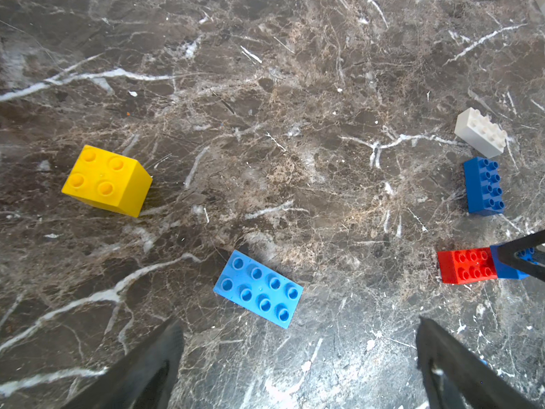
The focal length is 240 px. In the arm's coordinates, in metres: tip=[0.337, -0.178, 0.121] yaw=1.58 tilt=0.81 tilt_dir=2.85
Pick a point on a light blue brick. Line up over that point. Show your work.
Light blue brick: at (259, 289)
Going straight down, the gripper lands at: (264, 306)
Offset right in the image ≈ -0.004 m
Offset up in the image ≈ 0.011 m
Image right, in the arm's axes = (cos(yaw), sin(yaw)) = (cos(1.58), sin(1.58)) = (-0.009, 1.000)
Image up, in the arm's axes = (-sin(yaw), cos(yaw)) = (-1.000, -0.009)
Move = offset right · image right + offset up · image up = -0.004 · (-0.009, 1.000) + 0.011 · (-1.000, -0.009) = (-0.011, -0.004) m
Target = tip + move = (0.337, -0.178) + (-0.011, -0.004) = (0.326, -0.182) m
Length of the move = √((-0.011)² + (-0.004)²) = 0.012 m
Lined up before moving (within 0.02 m)? 0.012 < 0.02, so yes
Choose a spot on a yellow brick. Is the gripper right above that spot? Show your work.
Yellow brick: at (105, 179)
Going straight down, the gripper lands at: (264, 306)
Offset right in the image ≈ -0.107 m
Offset up in the image ≈ 0.076 m
Image right, in the arm's axes = (cos(yaw), sin(yaw)) = (cos(1.58), sin(1.58)) = (-0.009, 1.000)
Image up, in the arm's axes = (-sin(yaw), cos(yaw)) = (-1.000, -0.009)
Move = offset right · image right + offset up · image up = -0.107 · (-0.009, 1.000) + 0.076 · (-1.000, -0.009) = (-0.075, -0.108) m
Target = tip + move = (0.337, -0.178) + (-0.075, -0.108) = (0.262, -0.286) m
Length of the move = √((-0.075)² + (-0.108)²) = 0.131 m
Lined up (within 0.02 m)? 0.131 ≥ 0.02, so no
